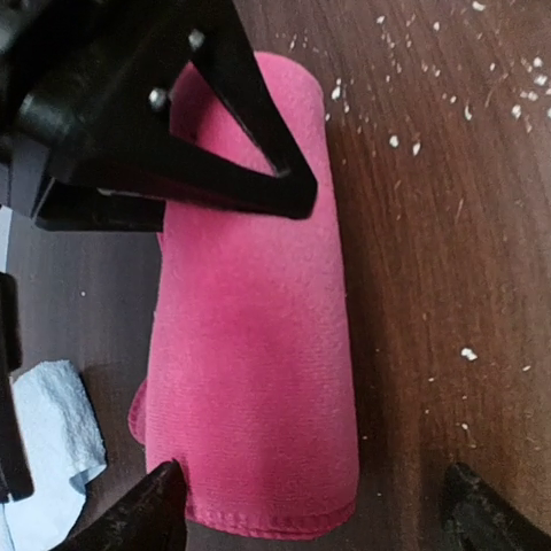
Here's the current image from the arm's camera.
From the wrist cam's point of view, where is the pink towel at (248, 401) relative to the gripper's aim, horizontally and vertically in m? A rough figure will do. 0.02 m left; 0.02 m up.
How far is the cloth at (60, 431) displaced sideways from the gripper fingers in m? A rough figure will do. 0.16 m left.
Say the depth of the pink towel. [m] A rough figure will do. Approx. 0.10 m.
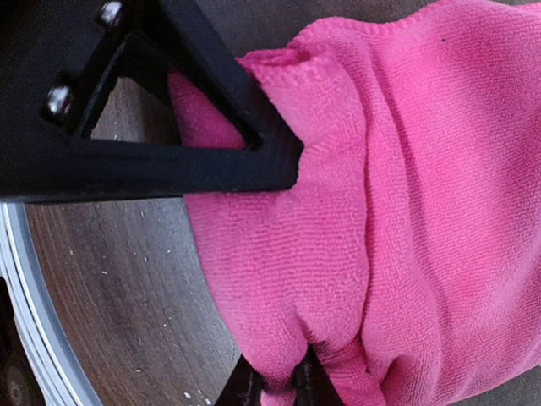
From the wrist cam's point of view, where is the pink towel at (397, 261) relative to the gripper's aim, horizontally and vertically in m? A rough figure will do. 0.04 m right; 0.04 m up.
Say the depth of the pink towel. [m] A rough figure will do. Approx. 0.08 m.
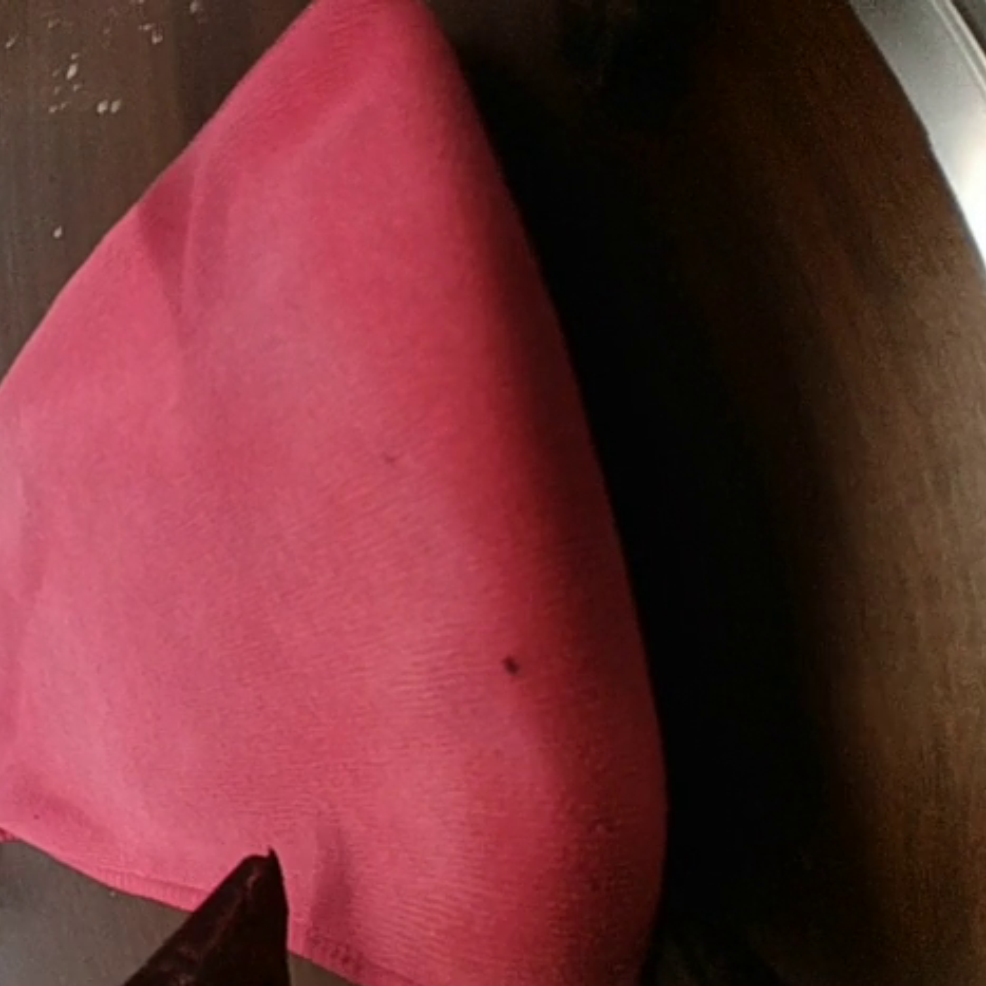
From the wrist cam's point of view, where is the pink towel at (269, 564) relative to the gripper's aim, horizontally and vertically in m? A rough figure will do. 0.03 m left; 0.04 m up.
Say the depth of the pink towel. [m] A rough figure will do. Approx. 0.11 m.
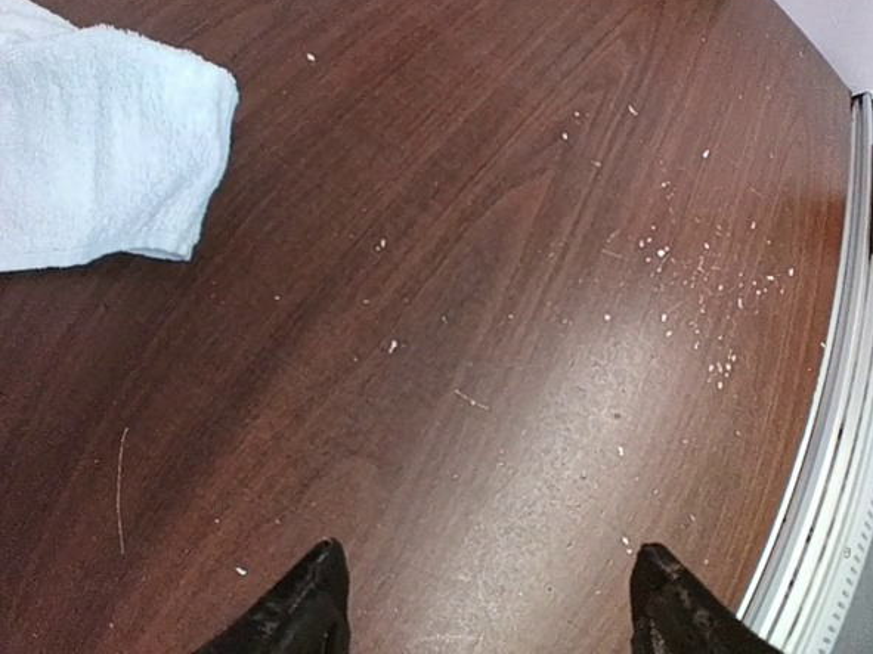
From the wrist cam's point of view, where is the towel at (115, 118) relative to the gripper's aim, horizontally and vertically in m? A rough figure will do. 0.15 m left; 0.10 m up.
Say the depth of the towel. [m] A rough figure will do. Approx. 0.15 m.
